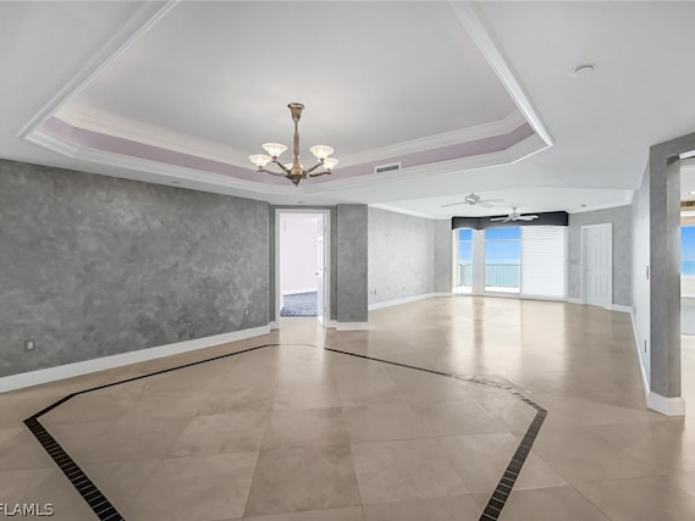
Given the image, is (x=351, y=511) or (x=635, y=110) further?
(x=635, y=110)

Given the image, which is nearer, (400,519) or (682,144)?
(400,519)

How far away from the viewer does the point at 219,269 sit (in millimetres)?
5749

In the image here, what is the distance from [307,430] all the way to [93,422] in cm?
189

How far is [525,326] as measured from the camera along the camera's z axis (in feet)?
22.5

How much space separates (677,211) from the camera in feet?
9.97

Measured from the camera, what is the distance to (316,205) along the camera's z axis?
6800 mm

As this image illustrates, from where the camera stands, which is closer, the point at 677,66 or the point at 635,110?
the point at 677,66

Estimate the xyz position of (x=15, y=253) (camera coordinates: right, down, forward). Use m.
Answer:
(-3.61, -0.08, 3.84)

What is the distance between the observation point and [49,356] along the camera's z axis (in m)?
4.08

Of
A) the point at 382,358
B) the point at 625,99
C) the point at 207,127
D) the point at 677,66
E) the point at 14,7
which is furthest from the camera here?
the point at 382,358

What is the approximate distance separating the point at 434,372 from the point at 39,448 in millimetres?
3749

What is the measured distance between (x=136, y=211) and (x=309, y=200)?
2.71 meters

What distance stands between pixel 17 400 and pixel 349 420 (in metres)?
3.38

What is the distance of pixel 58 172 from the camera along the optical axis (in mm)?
4121

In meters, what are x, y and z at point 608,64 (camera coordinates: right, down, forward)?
(1.42, -1.07, 1.82)

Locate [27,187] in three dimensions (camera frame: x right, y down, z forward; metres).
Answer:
(-3.54, -0.81, 3.91)

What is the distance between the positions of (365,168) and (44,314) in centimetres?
431

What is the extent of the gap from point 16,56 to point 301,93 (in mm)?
1907

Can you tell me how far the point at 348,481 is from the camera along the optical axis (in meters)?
2.20

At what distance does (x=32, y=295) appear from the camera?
155 inches

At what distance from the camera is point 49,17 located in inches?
62.9

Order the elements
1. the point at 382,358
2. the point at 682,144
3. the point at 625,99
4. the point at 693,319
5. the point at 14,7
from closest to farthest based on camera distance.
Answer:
1. the point at 14,7
2. the point at 625,99
3. the point at 682,144
4. the point at 382,358
5. the point at 693,319
